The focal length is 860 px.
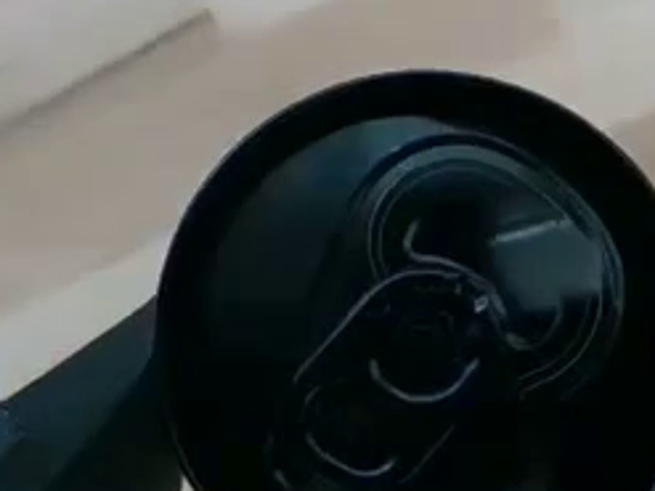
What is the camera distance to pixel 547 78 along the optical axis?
0.275m

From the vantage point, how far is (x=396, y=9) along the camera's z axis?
0.271 m

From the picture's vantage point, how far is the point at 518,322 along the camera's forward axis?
0.085 meters

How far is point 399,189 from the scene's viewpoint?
87 millimetres

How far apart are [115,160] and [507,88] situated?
0.697ft

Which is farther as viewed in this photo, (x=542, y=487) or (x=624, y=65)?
(x=624, y=65)

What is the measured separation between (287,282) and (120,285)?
0.687 feet

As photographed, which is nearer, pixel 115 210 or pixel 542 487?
pixel 542 487

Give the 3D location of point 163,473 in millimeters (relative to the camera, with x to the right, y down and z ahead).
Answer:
(-17, 24, 93)

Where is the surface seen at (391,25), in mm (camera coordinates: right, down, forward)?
(20, -70, 272)

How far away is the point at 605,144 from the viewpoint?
8.5 cm

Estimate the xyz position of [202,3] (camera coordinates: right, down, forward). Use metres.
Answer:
(-0.039, -0.077, 0.271)

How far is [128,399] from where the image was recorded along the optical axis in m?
0.081

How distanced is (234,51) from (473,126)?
19.8 centimetres

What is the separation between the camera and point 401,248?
0.282 ft

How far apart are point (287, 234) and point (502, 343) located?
0.024 metres

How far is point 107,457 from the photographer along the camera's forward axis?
76 mm

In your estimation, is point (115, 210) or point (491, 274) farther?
point (115, 210)

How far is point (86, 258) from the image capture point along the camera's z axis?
11.25 inches

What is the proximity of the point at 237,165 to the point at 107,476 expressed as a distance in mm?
32
